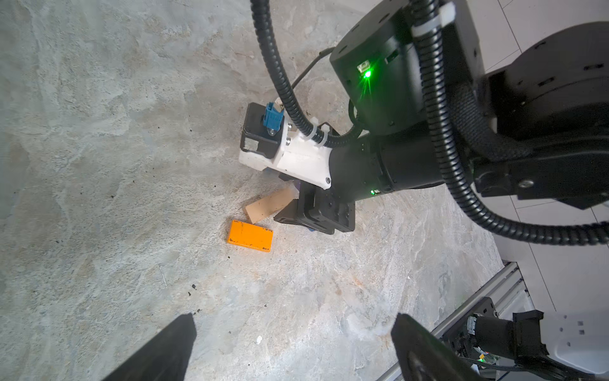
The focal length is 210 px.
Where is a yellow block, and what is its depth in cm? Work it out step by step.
Location: (250, 236)
Edges: (229, 230), (271, 241)
Size in the image = √((271 − 229)² + (241 − 230)²) = 43 px
Real size ≈ 5.7 cm
Depth = focal length × real size / size in the image = 210 × 5.7 / 43 = 27.8 cm
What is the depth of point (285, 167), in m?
0.194
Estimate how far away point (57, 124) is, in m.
0.232
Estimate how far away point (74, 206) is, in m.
0.222
